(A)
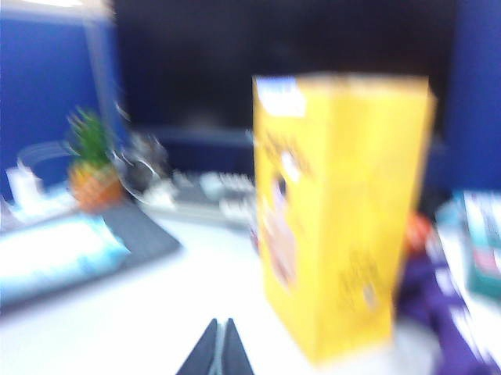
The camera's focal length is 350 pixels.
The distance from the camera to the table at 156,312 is 46.2 centimetres.
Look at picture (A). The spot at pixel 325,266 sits 33.3 centimetres from the camera.
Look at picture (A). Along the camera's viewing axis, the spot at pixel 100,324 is 44.6 centimetres out.
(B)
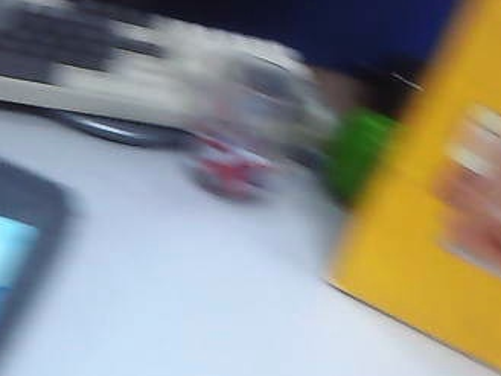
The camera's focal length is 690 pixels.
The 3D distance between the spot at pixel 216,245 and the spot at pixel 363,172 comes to 15.7 centimetres.
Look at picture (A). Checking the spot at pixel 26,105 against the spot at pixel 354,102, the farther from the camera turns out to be the spot at pixel 26,105.
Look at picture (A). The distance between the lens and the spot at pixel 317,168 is 30.5 centimetres.
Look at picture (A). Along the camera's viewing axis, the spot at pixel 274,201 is 40.6 centimetres out.
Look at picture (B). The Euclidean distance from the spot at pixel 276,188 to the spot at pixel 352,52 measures 30.8 centimetres.
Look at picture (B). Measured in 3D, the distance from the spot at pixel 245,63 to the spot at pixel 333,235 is 18.9 centimetres.
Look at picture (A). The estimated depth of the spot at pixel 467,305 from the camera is 35.6 centimetres.
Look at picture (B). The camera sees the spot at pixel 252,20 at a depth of 73.8 centimetres.
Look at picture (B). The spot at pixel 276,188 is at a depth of 55.1 centimetres.
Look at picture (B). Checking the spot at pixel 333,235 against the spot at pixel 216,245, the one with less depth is the spot at pixel 216,245.
